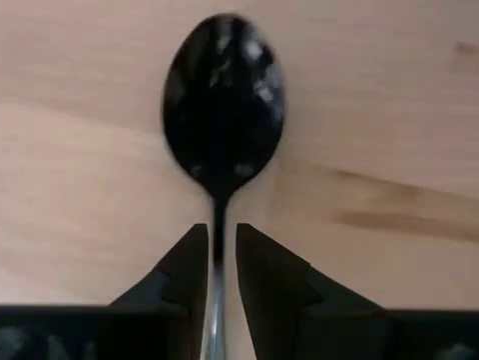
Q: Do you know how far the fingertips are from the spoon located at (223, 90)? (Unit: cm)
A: 5 cm
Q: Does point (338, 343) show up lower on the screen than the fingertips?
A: yes
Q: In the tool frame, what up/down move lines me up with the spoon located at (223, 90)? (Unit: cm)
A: up: 5 cm
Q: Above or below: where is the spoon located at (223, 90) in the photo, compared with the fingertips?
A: above
